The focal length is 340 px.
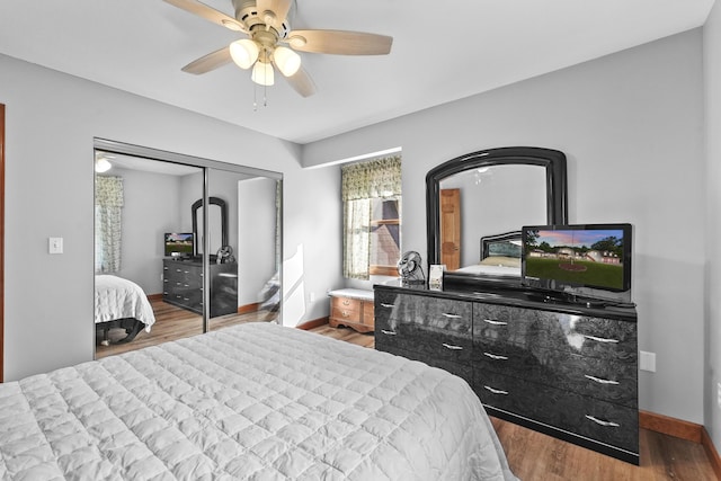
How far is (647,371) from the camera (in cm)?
223

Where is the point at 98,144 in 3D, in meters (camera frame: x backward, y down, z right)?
(-2.71, -0.76, -2.08)

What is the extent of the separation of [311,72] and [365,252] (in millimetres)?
2638

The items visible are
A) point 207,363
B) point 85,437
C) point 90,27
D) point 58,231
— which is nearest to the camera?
point 85,437

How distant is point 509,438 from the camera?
213cm

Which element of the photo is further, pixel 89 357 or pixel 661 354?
pixel 89 357

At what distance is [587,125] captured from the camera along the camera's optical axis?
2.43 meters

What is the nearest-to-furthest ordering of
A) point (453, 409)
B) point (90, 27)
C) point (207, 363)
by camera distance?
point (453, 409) → point (207, 363) → point (90, 27)

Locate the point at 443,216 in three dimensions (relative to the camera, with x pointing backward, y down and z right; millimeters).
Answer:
(-3162, -219, 767)

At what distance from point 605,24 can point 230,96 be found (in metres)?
2.72

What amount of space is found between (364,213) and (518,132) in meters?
2.40

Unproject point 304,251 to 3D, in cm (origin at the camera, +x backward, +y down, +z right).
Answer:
(-445, 15, -73)

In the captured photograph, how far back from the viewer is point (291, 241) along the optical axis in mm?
4262

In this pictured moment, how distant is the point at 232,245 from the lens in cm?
366

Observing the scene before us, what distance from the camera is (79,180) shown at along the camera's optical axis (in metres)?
2.61

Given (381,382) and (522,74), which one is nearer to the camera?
(381,382)

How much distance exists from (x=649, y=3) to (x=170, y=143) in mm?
3573

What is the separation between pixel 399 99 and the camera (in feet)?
10.0

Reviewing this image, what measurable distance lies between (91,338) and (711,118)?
173 inches

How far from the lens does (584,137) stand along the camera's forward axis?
8.03 ft

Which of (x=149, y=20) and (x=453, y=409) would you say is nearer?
(x=453, y=409)

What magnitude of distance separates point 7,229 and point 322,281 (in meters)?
3.11

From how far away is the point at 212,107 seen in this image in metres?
3.18
